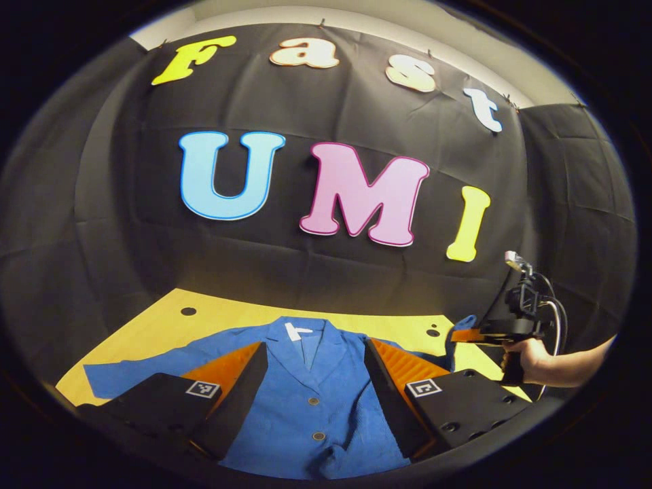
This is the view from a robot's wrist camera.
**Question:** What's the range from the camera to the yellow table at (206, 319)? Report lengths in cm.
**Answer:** The depth is 52.1 cm.

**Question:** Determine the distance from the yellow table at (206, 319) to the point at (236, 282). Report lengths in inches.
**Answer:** They're about 7.0 in apart.

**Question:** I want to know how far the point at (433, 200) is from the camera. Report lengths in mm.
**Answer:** About 609 mm.

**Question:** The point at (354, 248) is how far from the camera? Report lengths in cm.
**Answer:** Close to 64.6 cm.

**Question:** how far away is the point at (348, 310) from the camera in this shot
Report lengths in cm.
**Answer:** Depth: 72.4 cm.

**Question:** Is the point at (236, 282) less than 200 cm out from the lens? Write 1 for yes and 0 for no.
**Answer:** 1

